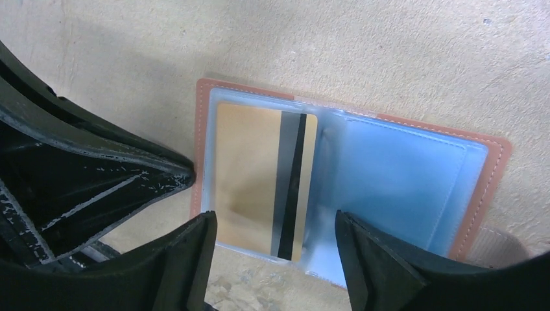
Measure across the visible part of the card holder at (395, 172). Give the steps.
True size ≈ 16.0 cm
Edges: (197, 162), (473, 226)
Size in pixels = √((473 − 197)² + (226 − 162)²) = 283 px
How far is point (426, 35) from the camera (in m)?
0.125
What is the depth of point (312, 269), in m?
0.173
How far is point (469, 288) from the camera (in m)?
0.048
